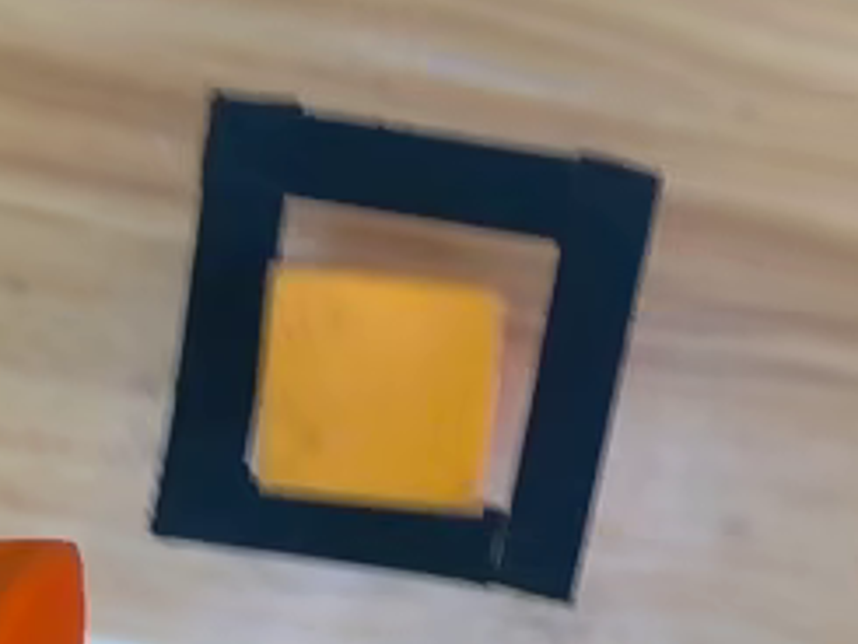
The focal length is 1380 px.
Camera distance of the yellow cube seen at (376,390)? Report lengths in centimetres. Close to 23.9 cm.
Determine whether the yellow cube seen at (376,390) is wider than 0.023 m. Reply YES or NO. YES.
